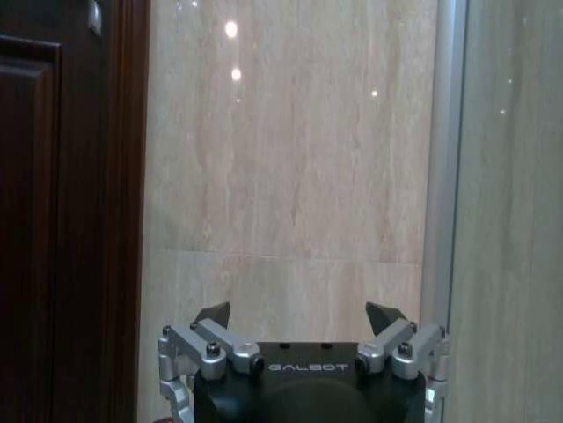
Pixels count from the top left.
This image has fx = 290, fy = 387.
What's the range from the camera to the spot at <81, 128>, in inches?
20.8 inches.
Depth to the spot at <47, 80>, please. Give it in inches.
I'd estimate 20.4 inches.
Which one's nearer, the spot at <87, 196> or the spot at <149, 268>?
The spot at <149, 268>.
what depth is the spot at <356, 70> at
Give it in inches.
It's 19.5 inches away.
Quick one: depth of the spot at <219, 51>, in inches?
I'd estimate 18.3 inches.
Please tell me the depth of the spot at <43, 96> as seen from the camera. Give it in inches.
That's 20.4 inches.
